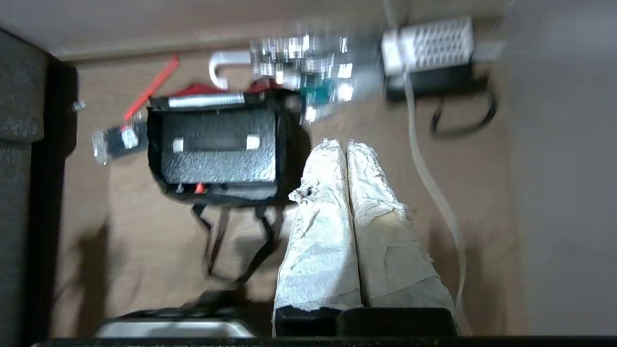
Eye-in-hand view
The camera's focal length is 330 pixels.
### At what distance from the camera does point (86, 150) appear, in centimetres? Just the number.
91.8

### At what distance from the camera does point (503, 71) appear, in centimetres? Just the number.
75.2

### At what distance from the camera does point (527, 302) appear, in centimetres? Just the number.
70.3

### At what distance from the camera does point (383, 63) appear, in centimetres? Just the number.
73.1

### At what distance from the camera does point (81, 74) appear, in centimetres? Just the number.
94.7

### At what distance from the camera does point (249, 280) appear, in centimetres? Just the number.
81.0

